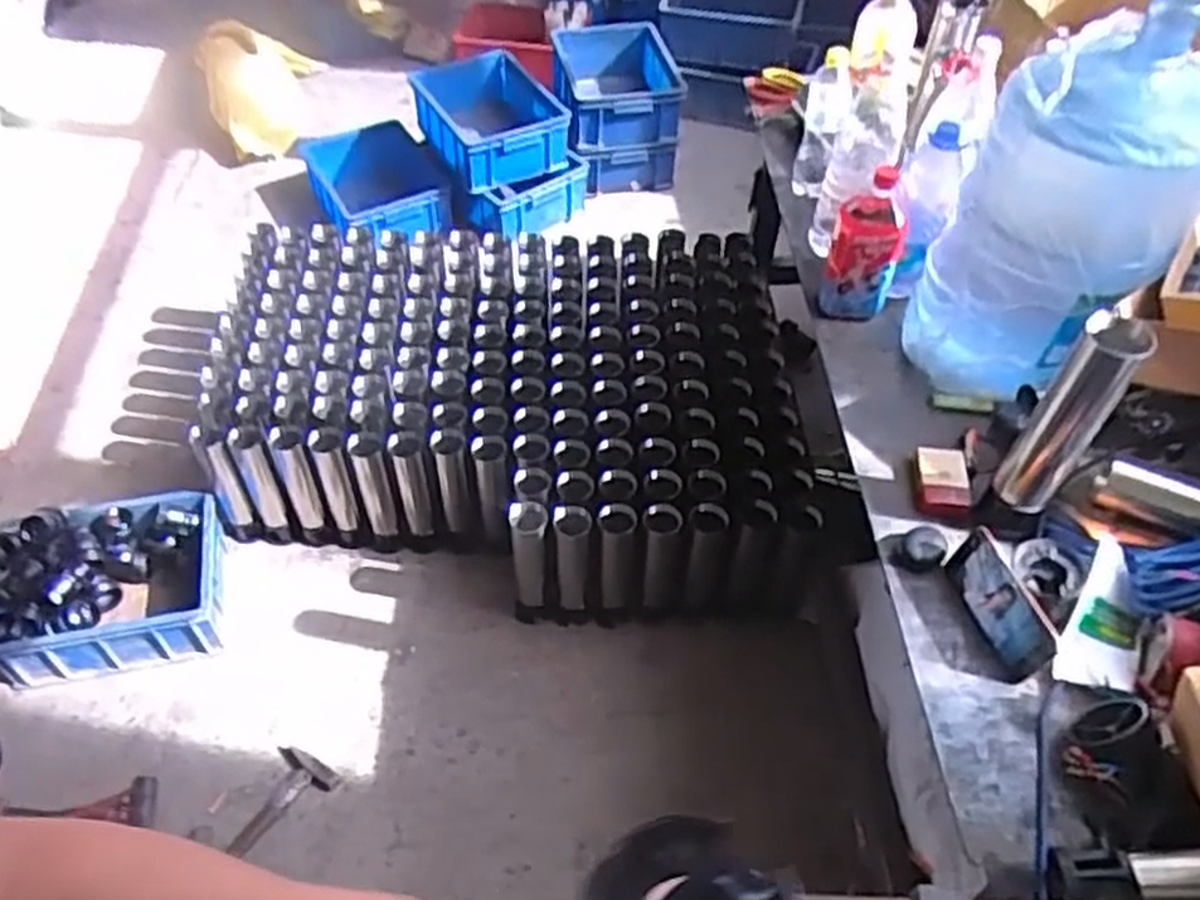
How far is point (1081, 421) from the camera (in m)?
0.968
